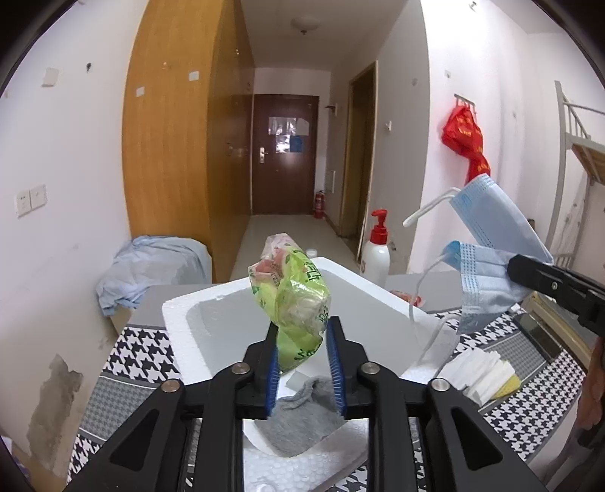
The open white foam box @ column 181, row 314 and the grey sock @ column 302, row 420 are 6.5 in apart.
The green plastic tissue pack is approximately 1.4 in in width.
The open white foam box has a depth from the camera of 6.3 in.
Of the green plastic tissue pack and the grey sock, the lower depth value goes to the green plastic tissue pack.
